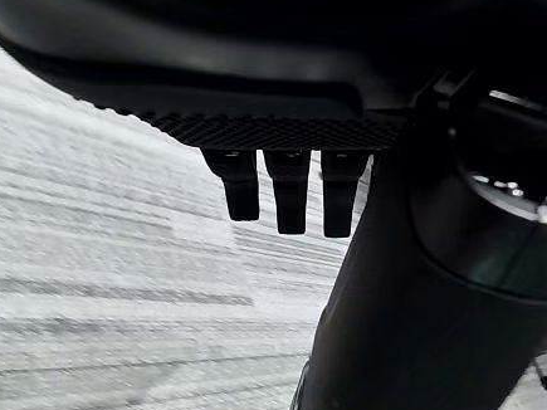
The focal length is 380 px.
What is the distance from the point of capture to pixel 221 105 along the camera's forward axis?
0.070 m

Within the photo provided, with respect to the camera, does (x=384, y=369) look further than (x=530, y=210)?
Yes

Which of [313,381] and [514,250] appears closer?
[514,250]

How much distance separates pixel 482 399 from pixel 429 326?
22 millimetres

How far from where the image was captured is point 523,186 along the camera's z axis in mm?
57

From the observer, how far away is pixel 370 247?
7.3 centimetres

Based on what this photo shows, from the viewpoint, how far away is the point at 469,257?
0.058 meters

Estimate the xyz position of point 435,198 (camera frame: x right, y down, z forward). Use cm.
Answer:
(2.7, -0.1, 6.1)

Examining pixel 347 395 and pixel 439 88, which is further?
pixel 347 395

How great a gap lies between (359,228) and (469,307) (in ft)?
0.089

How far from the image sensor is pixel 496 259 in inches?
2.20

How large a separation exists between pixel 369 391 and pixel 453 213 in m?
0.045

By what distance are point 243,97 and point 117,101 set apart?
2.1 cm

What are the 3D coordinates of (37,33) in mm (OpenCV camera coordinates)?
(-32, -24, 59)

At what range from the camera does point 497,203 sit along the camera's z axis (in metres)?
0.054

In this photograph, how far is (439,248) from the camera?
0.060m

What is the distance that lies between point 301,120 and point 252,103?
10 mm

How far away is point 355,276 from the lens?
0.255 ft

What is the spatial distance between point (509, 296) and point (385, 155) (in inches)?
1.34

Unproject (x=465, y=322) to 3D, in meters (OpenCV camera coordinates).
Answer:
(0.034, 0.021, 0.062)

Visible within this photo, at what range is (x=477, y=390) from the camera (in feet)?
0.228
